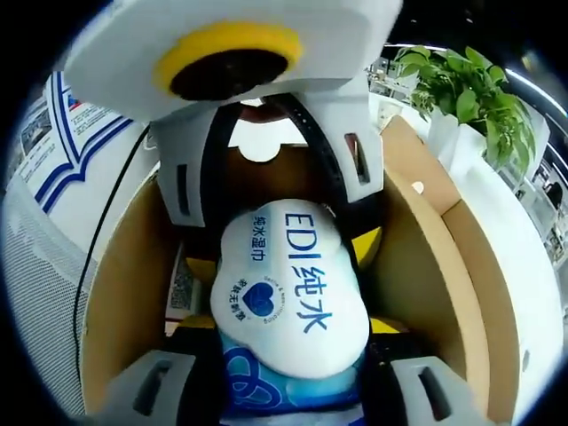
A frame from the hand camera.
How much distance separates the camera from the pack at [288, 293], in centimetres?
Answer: 7.9 cm
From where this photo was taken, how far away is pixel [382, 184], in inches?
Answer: 3.4 in
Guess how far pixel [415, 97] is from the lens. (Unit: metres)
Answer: 0.339 m
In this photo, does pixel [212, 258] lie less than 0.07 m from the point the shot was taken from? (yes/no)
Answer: no
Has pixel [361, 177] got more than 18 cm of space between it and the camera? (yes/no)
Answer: no
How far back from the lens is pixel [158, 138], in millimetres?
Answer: 63 mm
